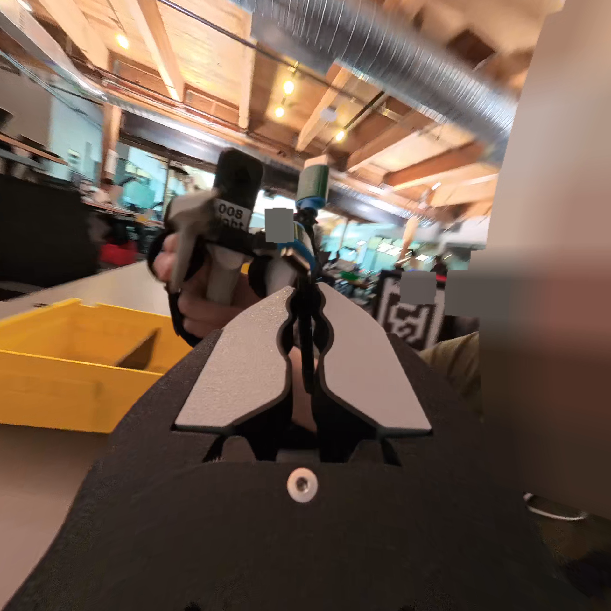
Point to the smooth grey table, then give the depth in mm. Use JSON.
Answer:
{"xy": [30, 495], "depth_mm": 246}

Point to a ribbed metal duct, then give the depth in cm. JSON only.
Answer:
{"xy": [413, 62], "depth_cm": 208.1}

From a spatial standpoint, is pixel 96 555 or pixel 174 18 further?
pixel 174 18

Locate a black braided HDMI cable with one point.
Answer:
[305,347]

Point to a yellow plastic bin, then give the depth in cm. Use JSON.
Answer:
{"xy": [66, 373], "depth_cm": 29.5}

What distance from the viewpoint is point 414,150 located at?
15.117 feet

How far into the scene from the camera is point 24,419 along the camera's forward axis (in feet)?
1.01

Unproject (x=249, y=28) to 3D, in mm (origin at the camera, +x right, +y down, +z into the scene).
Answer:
(-608, -2979, 2757)

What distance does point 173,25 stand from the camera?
348.2 centimetres

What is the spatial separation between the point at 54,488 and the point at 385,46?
2.92 m

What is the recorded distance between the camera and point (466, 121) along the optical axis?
8.211 feet

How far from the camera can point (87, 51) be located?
159.63 inches

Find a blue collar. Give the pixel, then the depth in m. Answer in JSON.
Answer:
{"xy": [305, 253], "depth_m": 0.130}

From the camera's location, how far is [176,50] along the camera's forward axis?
400.0 centimetres

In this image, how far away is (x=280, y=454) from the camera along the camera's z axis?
377 millimetres

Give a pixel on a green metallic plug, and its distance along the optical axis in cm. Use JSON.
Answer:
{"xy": [312, 183], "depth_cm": 15.7}

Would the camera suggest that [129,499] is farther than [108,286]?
No

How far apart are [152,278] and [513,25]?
3.01 m

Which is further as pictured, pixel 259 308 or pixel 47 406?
pixel 47 406

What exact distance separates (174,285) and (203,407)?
0.11 metres

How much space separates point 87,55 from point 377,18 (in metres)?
4.97

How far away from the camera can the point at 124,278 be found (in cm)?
114.4

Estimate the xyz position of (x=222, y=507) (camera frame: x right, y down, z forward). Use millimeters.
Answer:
(-15, 36, 46)
